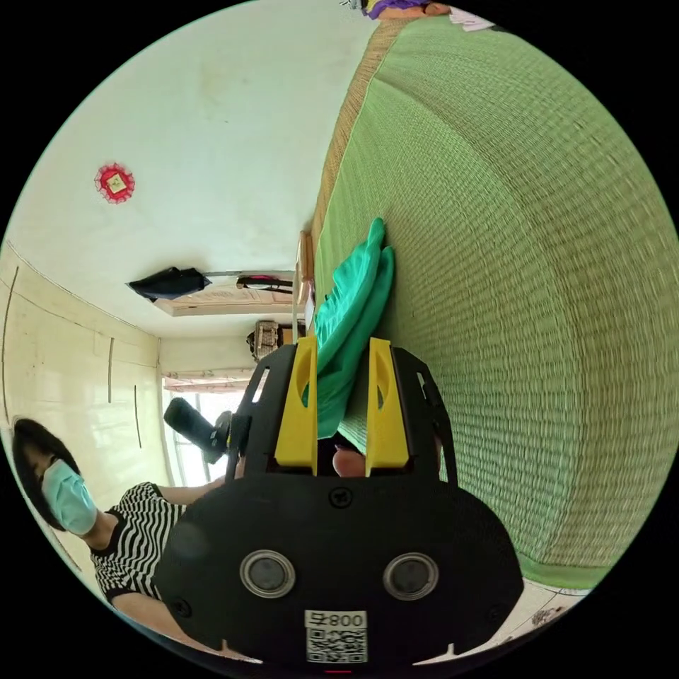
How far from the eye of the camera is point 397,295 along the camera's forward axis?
22.4 centimetres

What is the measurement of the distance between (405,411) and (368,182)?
0.369m

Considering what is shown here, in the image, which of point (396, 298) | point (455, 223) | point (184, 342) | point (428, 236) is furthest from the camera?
point (184, 342)

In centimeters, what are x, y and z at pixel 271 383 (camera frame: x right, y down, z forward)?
(-3.1, 1.7, 8.4)

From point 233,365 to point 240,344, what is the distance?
356 mm

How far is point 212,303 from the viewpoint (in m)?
1.939

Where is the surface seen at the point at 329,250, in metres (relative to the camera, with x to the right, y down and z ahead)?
(-0.035, -0.294, 0.571)

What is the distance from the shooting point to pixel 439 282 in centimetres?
15.6

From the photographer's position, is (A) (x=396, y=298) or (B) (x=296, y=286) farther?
(B) (x=296, y=286)

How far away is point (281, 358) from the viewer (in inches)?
3.82

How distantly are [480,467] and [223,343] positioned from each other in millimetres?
3404

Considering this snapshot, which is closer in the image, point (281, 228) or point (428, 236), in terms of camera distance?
point (428, 236)

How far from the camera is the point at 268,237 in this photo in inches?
38.91

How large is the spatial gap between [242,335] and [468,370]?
10.721 feet

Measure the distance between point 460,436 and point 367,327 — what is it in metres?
0.158

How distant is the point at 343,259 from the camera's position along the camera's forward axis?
443 mm

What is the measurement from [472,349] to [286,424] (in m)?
0.131

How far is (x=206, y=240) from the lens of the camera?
893 millimetres

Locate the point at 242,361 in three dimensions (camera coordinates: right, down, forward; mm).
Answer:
(-1552, 262, 2892)

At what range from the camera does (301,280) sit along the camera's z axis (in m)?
0.915

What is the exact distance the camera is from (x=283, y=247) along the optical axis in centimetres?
109.8

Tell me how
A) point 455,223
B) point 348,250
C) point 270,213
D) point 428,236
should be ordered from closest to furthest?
point 455,223
point 428,236
point 348,250
point 270,213
